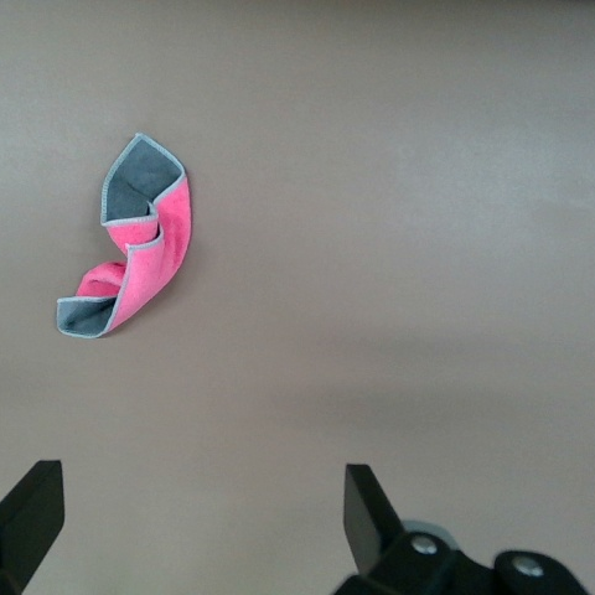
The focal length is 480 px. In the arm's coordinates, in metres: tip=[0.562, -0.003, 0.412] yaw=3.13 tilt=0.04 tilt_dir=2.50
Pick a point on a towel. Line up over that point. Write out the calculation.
Towel: at (146, 220)
Going straight down, the gripper lands at: (215, 300)
Gap right in the picture ~ -0.066 m
Gap up in the picture ~ 0.094 m
Picture right, in the arm's axes = (cos(yaw), sin(yaw)) = (cos(3.13), sin(3.13)) = (-1.000, 0.012)
Picture up, in the arm's axes = (-sin(yaw), cos(yaw)) = (-0.012, -1.000)
Move = gap right * picture right + gap up * picture up = -0.066 * (-1.000, 0.012) + 0.094 * (-0.012, -1.000) = (0.065, -0.095) m
New position = tip + move = (0.562, -0.003) + (0.065, -0.095) = (0.627, -0.098) m
Length of the move = sqrt(0.065**2 + (-0.095)**2) = 0.115 m
Lined up already (within 0.02 m)? 0.115 >= 0.02, so no
